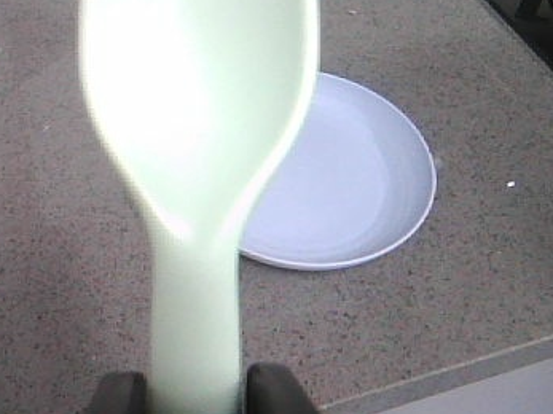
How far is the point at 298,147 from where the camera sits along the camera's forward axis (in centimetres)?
69.1

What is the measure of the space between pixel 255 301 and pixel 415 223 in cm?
13.8

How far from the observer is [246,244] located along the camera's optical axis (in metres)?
0.610

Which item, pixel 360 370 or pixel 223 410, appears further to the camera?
pixel 360 370

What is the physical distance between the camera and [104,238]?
608mm

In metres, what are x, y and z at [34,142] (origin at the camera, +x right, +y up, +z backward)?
(-0.209, 0.056, -0.663)

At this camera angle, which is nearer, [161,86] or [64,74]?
[161,86]

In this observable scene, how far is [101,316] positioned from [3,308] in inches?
2.80

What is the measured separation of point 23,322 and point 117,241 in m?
0.100

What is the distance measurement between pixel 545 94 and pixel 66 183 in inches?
18.23

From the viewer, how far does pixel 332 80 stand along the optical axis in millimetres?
721

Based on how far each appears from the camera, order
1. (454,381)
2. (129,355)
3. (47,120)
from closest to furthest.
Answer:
1. (129,355)
2. (454,381)
3. (47,120)

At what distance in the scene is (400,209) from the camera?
650mm

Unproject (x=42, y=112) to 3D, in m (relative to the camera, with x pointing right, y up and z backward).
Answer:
(-0.209, 0.085, -0.688)

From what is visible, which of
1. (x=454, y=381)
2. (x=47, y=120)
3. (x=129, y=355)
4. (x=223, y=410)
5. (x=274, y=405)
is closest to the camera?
(x=274, y=405)

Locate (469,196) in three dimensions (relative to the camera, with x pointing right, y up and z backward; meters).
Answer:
(0.162, 0.008, -0.690)

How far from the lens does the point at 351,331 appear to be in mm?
584

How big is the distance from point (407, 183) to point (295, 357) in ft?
0.616

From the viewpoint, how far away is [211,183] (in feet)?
0.437

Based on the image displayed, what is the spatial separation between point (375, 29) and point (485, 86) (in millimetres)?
126

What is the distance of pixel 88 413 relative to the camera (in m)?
0.096

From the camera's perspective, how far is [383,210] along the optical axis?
2.146ft

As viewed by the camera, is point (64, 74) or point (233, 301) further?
point (64, 74)
